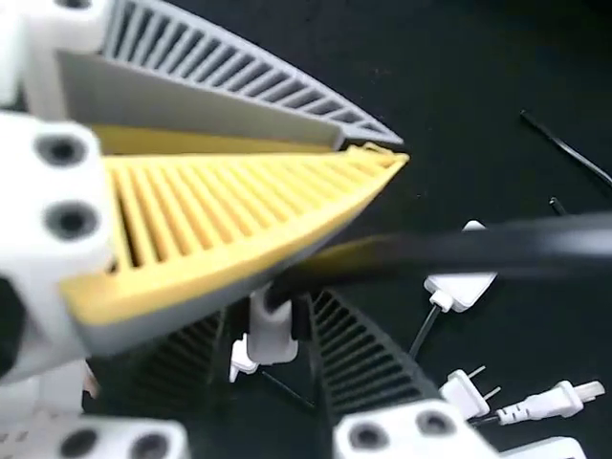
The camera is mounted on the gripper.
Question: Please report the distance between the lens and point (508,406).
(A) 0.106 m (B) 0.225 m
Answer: (B) 0.225 m

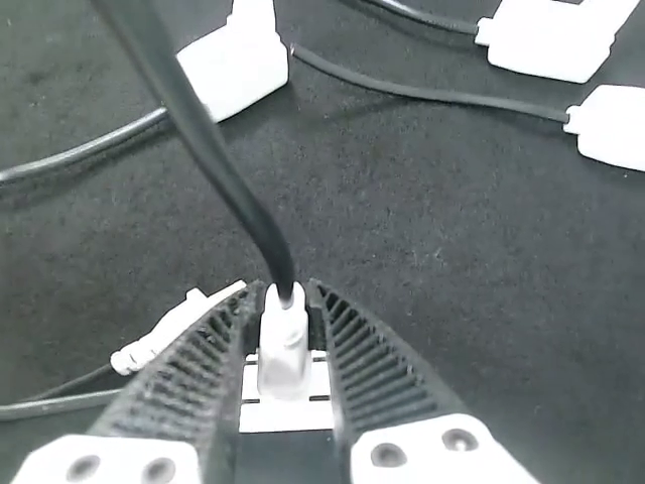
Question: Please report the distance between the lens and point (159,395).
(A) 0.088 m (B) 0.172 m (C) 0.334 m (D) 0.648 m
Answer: (A) 0.088 m

